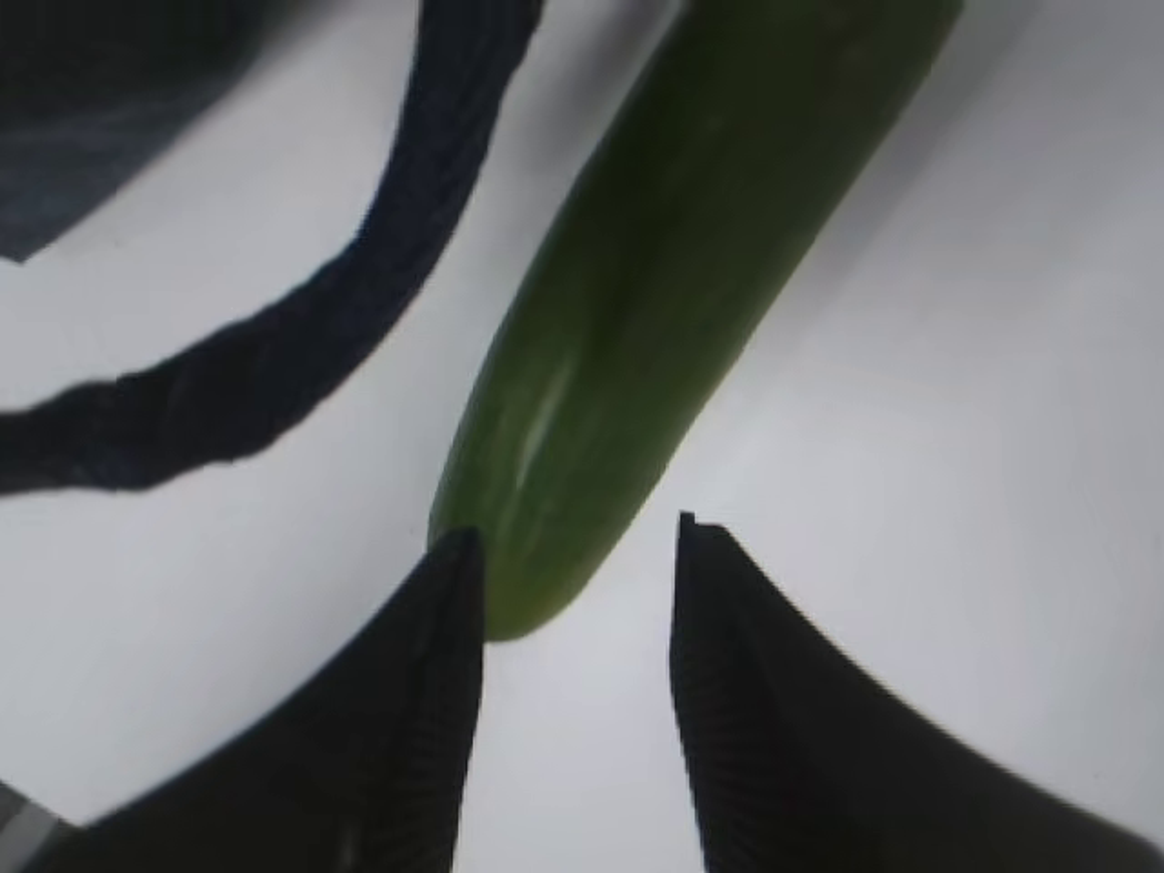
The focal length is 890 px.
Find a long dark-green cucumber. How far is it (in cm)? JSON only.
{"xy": [692, 293], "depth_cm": 15.4}
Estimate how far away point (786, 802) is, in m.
0.067
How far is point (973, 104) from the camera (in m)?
0.178
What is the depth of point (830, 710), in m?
0.077
